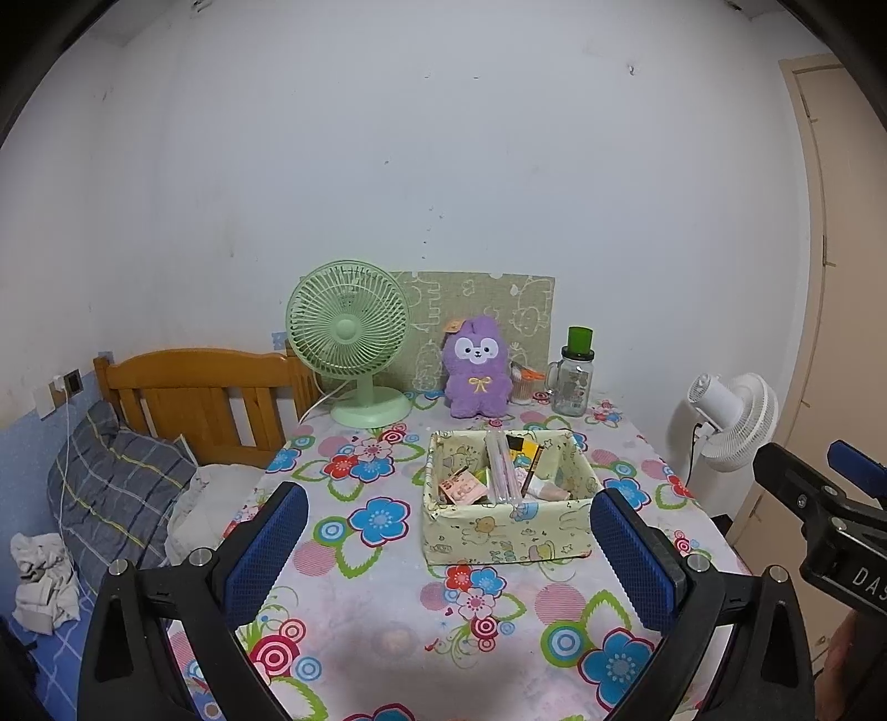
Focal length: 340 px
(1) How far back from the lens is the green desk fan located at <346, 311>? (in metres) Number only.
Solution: 0.532
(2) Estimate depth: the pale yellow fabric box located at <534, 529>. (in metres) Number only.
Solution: 0.327
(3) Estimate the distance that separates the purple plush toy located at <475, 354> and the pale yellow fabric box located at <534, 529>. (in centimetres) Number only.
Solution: 43.0
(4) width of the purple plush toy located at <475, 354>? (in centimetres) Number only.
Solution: 12.8
